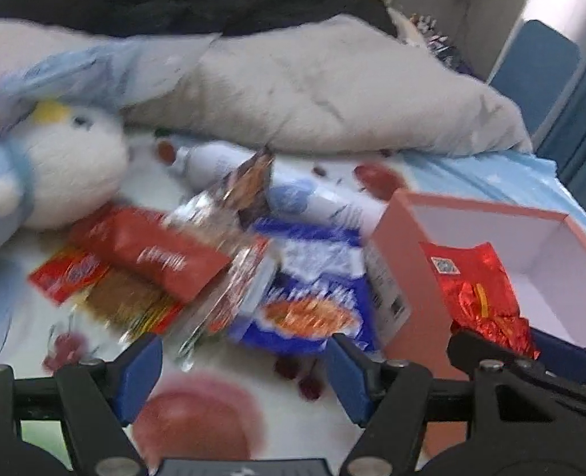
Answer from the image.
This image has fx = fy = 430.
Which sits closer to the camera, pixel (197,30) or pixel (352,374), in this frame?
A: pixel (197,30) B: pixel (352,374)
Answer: B
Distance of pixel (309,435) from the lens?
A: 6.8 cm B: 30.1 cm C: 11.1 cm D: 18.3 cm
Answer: B
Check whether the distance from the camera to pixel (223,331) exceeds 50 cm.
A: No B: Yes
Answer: A
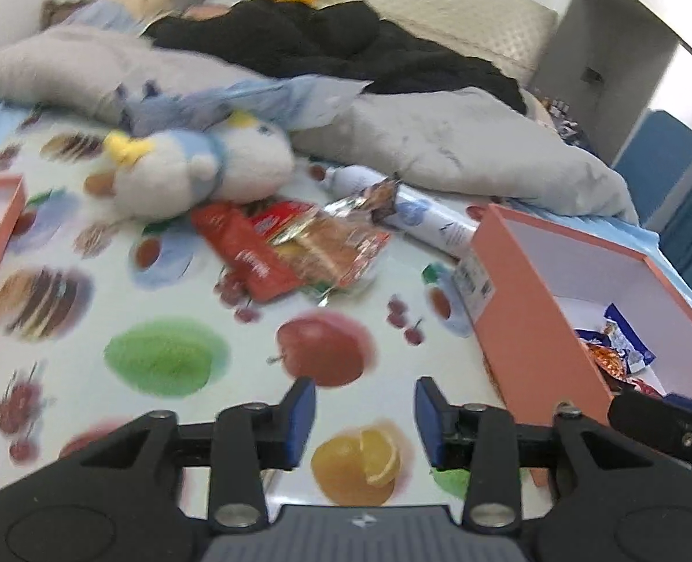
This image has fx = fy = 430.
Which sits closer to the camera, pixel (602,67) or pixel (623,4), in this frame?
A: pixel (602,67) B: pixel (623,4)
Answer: B
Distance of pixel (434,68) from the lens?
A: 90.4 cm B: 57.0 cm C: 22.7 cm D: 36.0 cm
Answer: A
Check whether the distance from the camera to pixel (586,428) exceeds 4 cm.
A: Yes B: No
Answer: A
